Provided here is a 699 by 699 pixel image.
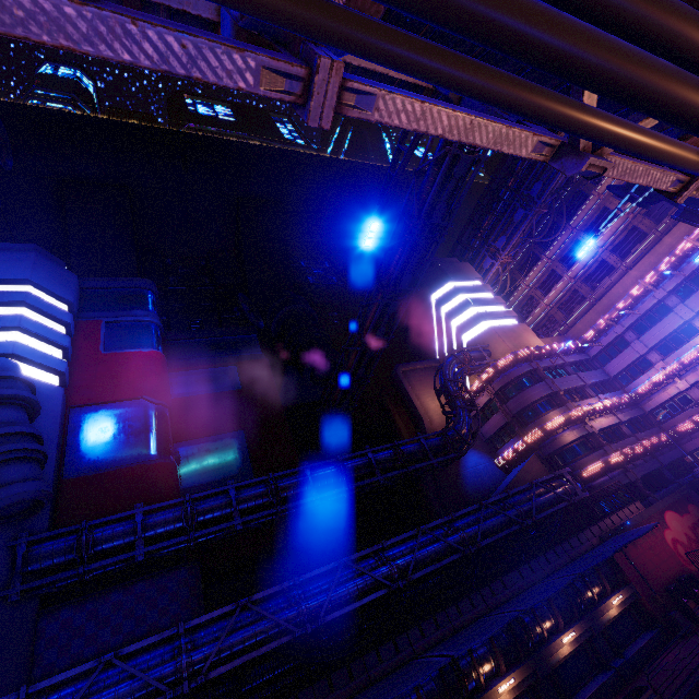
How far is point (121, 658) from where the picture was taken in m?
14.7

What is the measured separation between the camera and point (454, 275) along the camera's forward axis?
47.0m

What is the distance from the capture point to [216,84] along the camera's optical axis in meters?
1.94

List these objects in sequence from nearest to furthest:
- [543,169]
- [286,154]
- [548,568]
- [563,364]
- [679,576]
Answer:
[548,568], [679,576], [563,364], [543,169], [286,154]

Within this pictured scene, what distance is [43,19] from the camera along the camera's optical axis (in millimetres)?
1549

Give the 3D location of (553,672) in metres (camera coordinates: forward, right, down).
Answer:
(18.64, 10.86, 17.21)

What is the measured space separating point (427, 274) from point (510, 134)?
47.1 m

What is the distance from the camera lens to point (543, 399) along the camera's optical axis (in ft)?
115

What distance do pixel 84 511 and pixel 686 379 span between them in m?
50.5

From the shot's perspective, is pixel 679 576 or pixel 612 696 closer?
pixel 612 696

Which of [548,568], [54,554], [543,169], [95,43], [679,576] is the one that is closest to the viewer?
[95,43]

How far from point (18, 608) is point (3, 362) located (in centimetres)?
1204

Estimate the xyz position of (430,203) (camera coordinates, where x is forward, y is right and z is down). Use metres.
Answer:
(20.19, 4.70, -8.42)

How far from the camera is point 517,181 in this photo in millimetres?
49281

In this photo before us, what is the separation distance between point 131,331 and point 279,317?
924 inches

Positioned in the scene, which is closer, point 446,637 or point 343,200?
point 446,637

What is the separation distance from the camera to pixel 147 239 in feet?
204

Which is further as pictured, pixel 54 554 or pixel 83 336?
pixel 83 336

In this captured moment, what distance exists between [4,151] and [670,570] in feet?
237

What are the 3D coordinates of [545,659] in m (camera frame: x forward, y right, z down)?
(18.67, 10.47, 16.54)

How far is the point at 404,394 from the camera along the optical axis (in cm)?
4109

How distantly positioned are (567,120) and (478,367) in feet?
130

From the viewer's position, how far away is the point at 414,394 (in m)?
41.1
